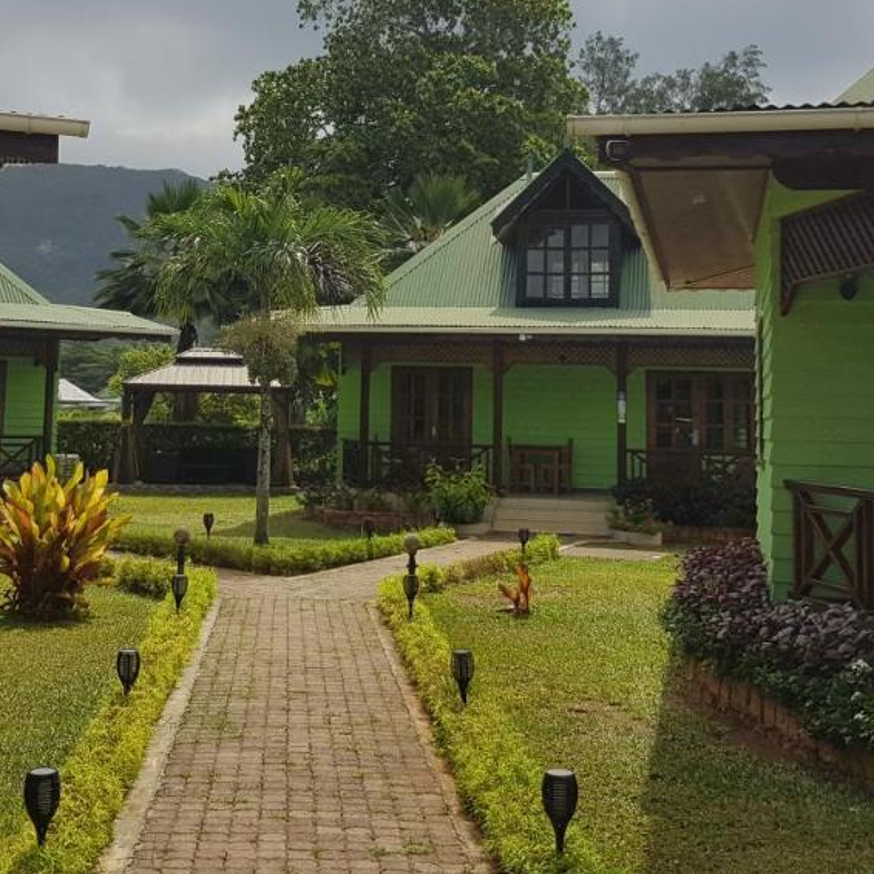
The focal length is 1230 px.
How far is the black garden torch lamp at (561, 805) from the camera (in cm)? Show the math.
Opposite edges: (558, 767), (558, 854)
Actual size ≈ 34.6 cm
Size in pixels = 854 - 767 = 87 px
Depth = focal length · actual size / size in pixels = 1230 · 34.6 / 87 = 489.2 cm
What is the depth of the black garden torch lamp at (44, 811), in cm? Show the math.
Opposite edges: (41, 766), (41, 845)
Actual size ≈ 31.0 cm
Size in pixels = 845 - 766 = 79 px
Depth = focal length · actual size / size in pixels = 1230 · 31.0 / 79 = 482.7 cm
